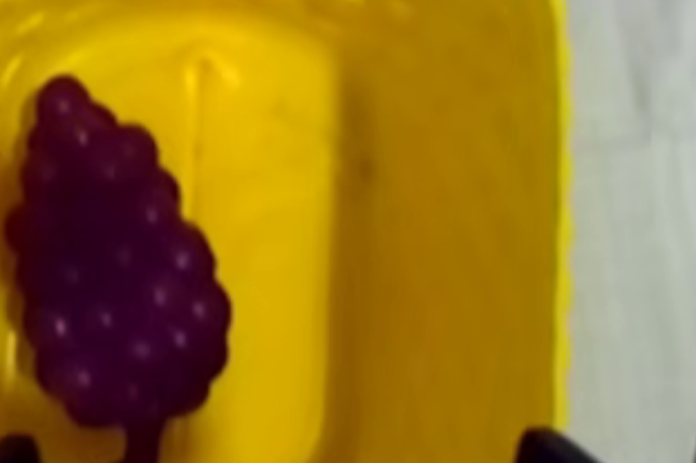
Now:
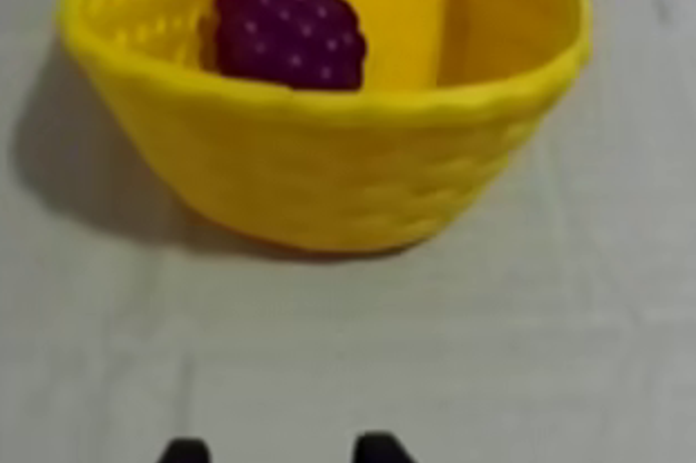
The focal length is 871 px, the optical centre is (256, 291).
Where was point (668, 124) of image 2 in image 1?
[631, 299]
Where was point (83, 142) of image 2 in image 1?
out of view
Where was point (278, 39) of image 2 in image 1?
[104, 363]
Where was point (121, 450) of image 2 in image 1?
out of view
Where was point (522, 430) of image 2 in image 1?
out of view
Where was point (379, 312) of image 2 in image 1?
out of view
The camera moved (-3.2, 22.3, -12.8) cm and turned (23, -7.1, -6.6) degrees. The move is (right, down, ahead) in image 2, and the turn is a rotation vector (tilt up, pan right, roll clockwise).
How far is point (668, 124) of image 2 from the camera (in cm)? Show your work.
In image 1: (631, 299)
Lens distortion: too large to triangulate
Depth ~ 39.3 cm
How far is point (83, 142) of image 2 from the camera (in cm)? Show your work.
In image 1: out of view, so can't triangulate
Depth ~ 40.6 cm
